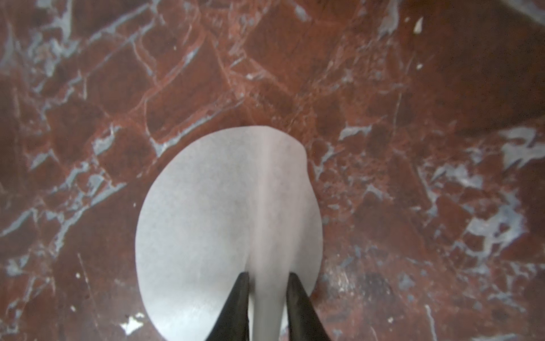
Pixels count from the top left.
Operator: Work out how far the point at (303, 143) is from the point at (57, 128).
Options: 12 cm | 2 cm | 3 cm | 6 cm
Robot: 12 cm
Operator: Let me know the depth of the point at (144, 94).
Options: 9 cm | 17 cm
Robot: 9 cm
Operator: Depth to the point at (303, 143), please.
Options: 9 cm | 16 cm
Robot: 9 cm
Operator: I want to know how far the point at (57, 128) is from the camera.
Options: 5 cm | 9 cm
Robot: 9 cm
